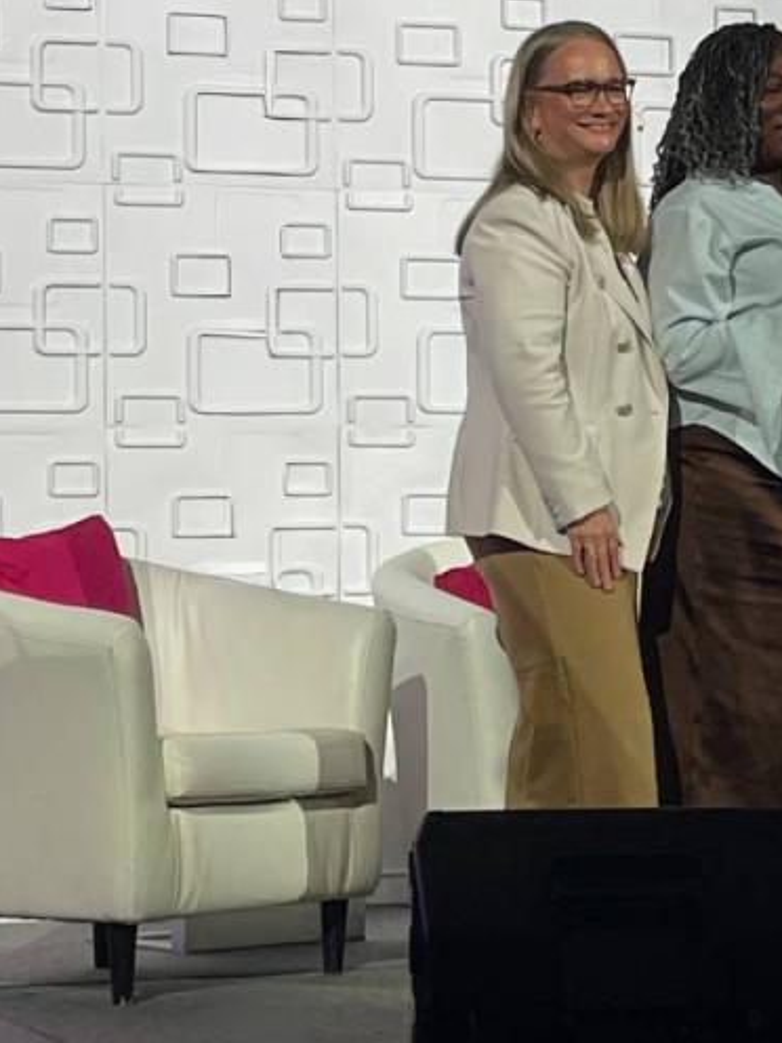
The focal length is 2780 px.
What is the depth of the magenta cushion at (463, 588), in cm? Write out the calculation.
Endpoints: (434, 578), (492, 603)
Actual span: about 12.0 cm
Span in pixels = sqrt((492 - 434)^2 + (603 - 578)^2) = 63 px
Distance = focal length * actual span / span in pixels = 2780 * 12.0 / 63 = 529.5 cm
